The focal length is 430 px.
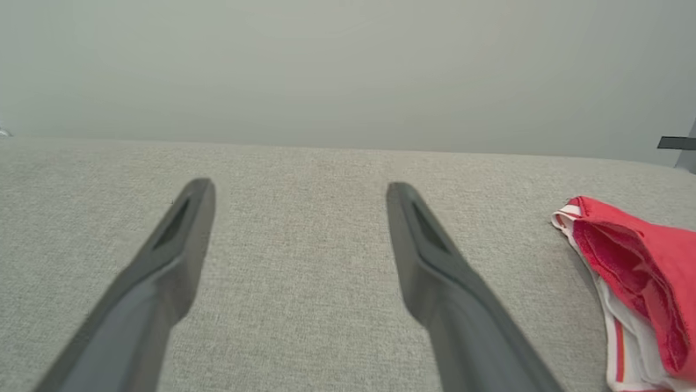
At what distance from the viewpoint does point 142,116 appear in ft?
2.375

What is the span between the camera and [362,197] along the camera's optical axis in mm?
384

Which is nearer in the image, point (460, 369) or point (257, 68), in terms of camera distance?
point (460, 369)

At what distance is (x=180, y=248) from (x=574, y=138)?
0.724 metres

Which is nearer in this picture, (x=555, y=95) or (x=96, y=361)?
(x=96, y=361)

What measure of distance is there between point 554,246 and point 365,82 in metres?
0.400

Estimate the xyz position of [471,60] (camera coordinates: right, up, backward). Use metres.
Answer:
(0.176, 0.195, -0.633)

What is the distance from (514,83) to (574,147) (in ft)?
0.474

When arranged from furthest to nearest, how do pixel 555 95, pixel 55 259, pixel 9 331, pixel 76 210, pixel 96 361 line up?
pixel 555 95
pixel 76 210
pixel 55 259
pixel 9 331
pixel 96 361

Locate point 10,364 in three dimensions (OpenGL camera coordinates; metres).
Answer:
(-0.191, -0.097, -0.227)

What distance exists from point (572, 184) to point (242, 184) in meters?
0.306

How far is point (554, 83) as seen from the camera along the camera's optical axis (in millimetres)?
646

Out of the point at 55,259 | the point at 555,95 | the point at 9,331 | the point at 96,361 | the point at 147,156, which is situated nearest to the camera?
the point at 96,361

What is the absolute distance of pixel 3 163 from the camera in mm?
416

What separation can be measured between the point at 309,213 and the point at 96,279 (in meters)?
0.166

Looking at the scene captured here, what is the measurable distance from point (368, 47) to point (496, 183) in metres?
0.310

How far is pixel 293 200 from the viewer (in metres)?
0.372

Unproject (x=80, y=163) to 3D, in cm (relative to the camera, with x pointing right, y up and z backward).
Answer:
(-28.3, 3.3, -42.1)

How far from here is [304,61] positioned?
64.5cm

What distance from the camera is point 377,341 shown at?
259mm

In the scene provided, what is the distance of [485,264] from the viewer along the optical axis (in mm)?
319

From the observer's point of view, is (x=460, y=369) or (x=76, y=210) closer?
(x=460, y=369)

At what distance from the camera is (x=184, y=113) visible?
714 mm
